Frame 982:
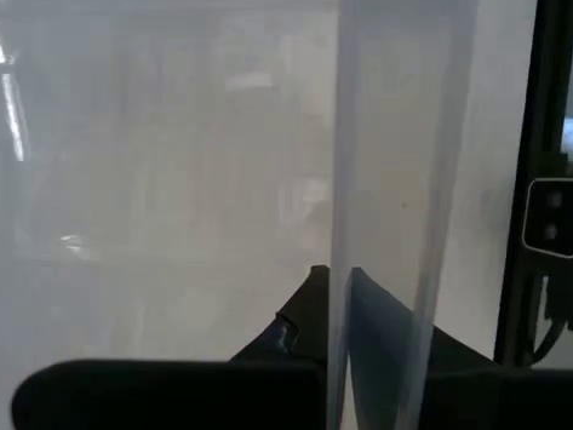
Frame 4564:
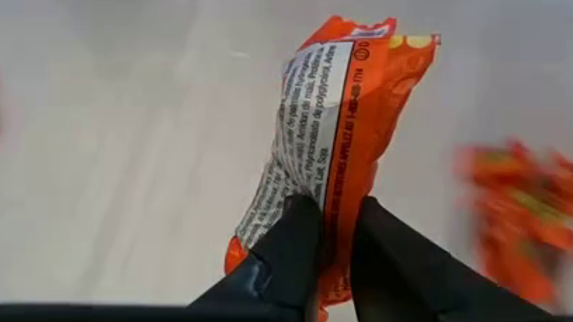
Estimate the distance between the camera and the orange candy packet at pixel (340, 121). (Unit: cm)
The range from the camera to the orange candy packet at pixel (340, 121) is 9.3 cm.
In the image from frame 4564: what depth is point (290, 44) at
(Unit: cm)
The camera is separated from point (290, 44) by 40.4 cm.
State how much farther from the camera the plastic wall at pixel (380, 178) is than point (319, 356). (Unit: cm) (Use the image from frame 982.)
The distance from the camera to the plastic wall at pixel (380, 178) exceeds that to point (319, 356) by 19.1 cm.
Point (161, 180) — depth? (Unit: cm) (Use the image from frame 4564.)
The camera is separated from point (161, 180) by 35.3 cm.
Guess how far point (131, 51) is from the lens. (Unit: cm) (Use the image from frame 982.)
The image puts point (131, 51) at a depth of 24.5 cm.
